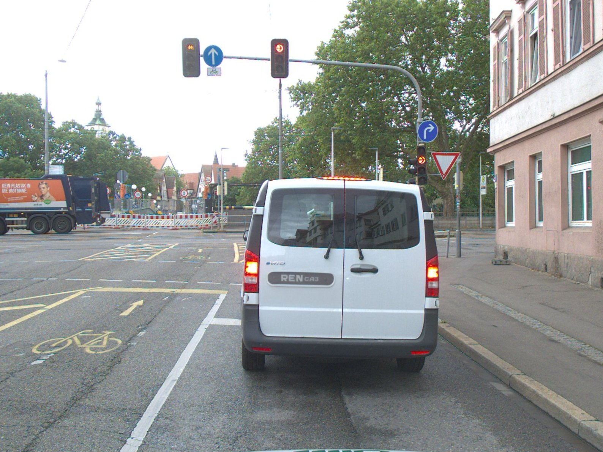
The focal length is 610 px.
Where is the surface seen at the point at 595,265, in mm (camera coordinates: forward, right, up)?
(12266, 5923, -756)

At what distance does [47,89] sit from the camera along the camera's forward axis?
45.8 metres

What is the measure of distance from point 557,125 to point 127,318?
415 inches

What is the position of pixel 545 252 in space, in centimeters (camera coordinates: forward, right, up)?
(1513, 604, -62)

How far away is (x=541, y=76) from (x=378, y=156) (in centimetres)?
3405

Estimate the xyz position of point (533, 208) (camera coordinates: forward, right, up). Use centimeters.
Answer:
(1613, 614, 43)

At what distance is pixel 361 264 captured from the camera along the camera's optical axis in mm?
5425

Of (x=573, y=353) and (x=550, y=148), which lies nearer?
(x=573, y=353)

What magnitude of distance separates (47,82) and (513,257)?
3919 cm

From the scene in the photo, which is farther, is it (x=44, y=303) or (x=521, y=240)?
(x=521, y=240)

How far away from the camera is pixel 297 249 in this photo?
5.44 meters

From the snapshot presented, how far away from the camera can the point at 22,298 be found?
35.4ft

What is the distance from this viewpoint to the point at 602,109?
469 inches

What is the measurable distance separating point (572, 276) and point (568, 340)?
628cm

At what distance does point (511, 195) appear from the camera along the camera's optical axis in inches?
744

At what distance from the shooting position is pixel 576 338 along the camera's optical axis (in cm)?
780

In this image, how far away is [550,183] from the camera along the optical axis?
14.7 meters

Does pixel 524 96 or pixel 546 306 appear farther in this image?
pixel 524 96

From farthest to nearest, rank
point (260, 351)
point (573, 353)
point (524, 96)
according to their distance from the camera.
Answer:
point (524, 96), point (573, 353), point (260, 351)

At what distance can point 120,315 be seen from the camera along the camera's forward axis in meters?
9.36

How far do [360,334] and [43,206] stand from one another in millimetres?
37418

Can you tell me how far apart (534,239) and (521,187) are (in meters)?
1.60

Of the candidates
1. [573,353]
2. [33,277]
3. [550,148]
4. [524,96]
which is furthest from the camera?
[524,96]
